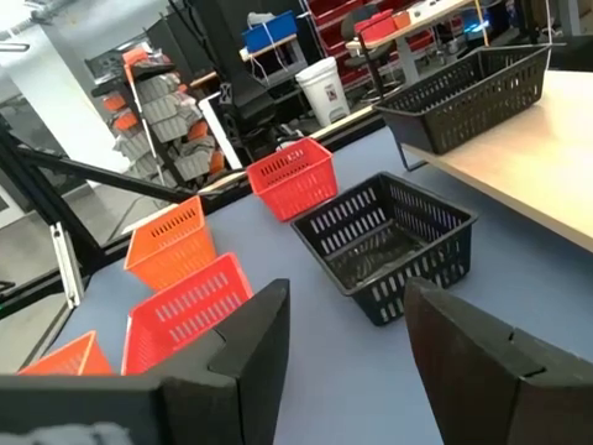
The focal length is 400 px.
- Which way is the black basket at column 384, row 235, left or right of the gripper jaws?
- right
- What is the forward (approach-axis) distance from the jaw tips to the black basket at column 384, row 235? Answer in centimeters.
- about 28.2 cm
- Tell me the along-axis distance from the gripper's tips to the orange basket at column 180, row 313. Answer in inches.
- about 9.4 in
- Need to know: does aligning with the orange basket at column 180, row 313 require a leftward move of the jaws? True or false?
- true
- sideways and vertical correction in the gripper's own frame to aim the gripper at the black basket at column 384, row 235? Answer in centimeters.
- right by 6.7 cm and down by 9.7 cm
